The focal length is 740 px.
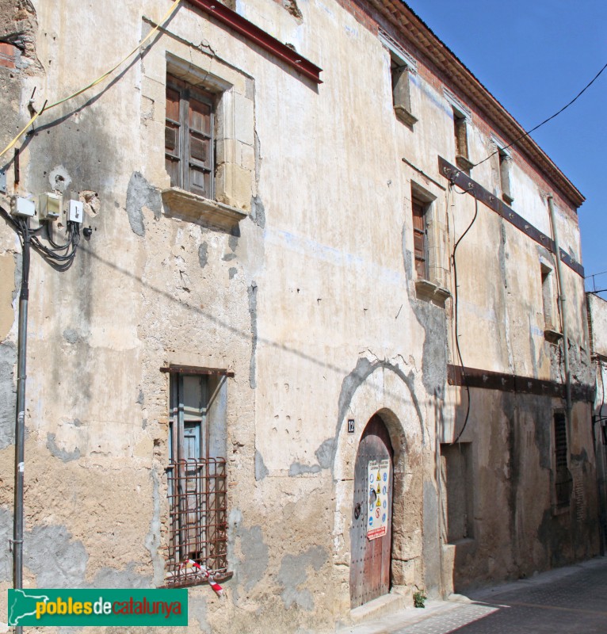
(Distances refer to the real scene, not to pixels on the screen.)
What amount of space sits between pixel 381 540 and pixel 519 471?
160 inches

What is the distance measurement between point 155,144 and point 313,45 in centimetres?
305

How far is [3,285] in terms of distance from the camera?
4.93 meters

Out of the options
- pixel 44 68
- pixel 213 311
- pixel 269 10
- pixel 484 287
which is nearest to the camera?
pixel 44 68

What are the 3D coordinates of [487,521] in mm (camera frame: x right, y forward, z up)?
(2695, 10797, -2996)

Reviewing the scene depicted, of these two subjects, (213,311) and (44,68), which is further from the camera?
(213,311)

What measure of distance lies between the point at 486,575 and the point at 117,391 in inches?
287

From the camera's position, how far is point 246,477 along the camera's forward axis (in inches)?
260

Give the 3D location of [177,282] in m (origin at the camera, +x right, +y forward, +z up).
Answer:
(-1.06, 6.17, 0.29)

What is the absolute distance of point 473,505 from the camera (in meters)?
10.6

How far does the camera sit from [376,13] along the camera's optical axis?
32.0ft

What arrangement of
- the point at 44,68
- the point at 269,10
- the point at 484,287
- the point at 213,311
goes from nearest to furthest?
the point at 44,68, the point at 213,311, the point at 269,10, the point at 484,287

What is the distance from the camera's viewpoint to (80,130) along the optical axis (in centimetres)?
555

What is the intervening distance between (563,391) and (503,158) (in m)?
4.74

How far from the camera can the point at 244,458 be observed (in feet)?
21.6

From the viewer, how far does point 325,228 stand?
8.02m

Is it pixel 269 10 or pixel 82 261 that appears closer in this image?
pixel 82 261

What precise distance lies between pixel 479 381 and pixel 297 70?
557 cm

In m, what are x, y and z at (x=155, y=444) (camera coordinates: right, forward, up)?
(-1.16, 5.81, -1.01)

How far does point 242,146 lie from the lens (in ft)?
22.9

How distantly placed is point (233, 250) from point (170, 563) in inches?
108

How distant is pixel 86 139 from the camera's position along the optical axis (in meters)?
5.59
